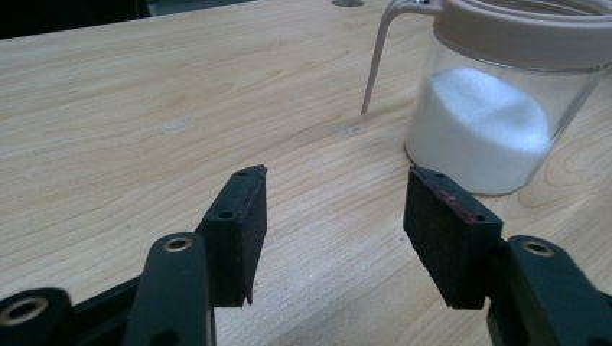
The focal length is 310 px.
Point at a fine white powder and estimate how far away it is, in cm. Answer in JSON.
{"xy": [478, 139], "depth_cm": 15.9}
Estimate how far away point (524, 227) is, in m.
0.162
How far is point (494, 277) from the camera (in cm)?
6.8
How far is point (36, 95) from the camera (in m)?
0.258
